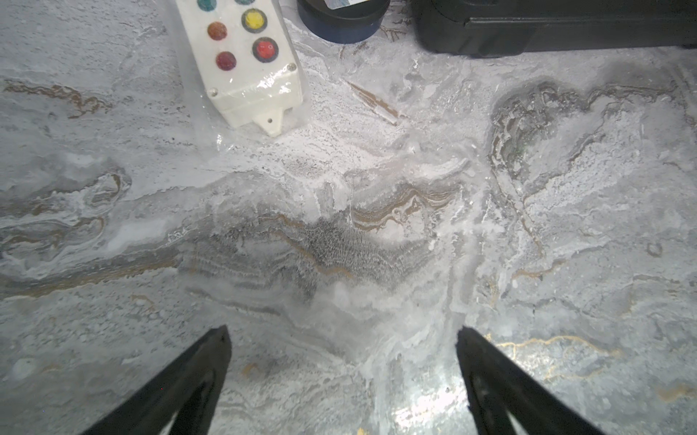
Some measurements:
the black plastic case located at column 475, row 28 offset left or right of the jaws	right by 3.8 in
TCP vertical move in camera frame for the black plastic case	up
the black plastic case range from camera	6.9 in
